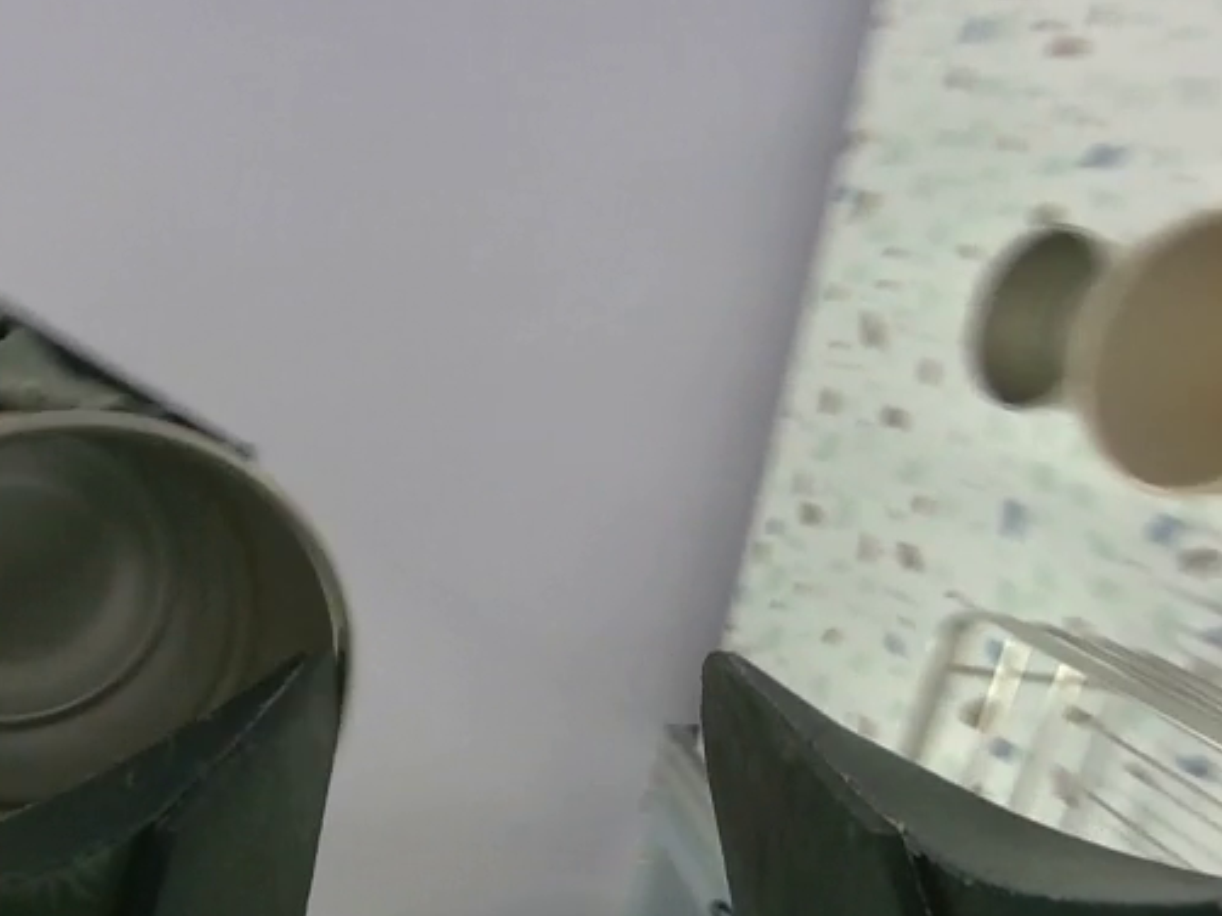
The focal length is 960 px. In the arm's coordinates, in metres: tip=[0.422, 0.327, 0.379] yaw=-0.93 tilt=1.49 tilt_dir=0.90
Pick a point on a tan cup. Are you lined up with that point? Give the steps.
Tan cup: pixel (1174, 363)
Where the gripper would land if it went straight down: right of the image
Offset right in the image ≈ -0.058 m
Offset up in the image ≈ 0.148 m
Image right, in the arm's axes = (cos(yaw), sin(yaw)) = (cos(-0.93), sin(-0.93)) = (0.598, -0.802)
Image up, in the arm's axes = (-sin(yaw), cos(yaw)) = (0.802, 0.598)
Move = offset right × image right + offset up × image up = -0.058 × (0.598, -0.802) + 0.148 × (0.802, 0.598) = (0.084, 0.135) m
Target = tip + move = (0.422, 0.327) + (0.084, 0.135) = (0.506, 0.462) m
Length of the move = √(0.084² + 0.135²) = 0.159 m
Lined up (within 0.02 m)? 0.159 ≥ 0.02, so no
